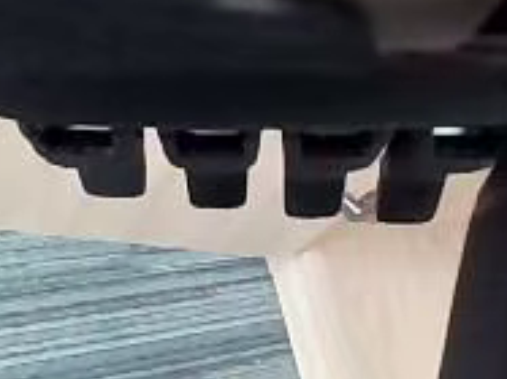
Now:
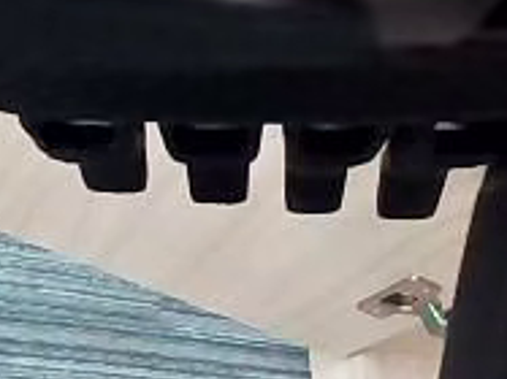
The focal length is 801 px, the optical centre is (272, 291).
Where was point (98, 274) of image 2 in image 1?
[73, 240]
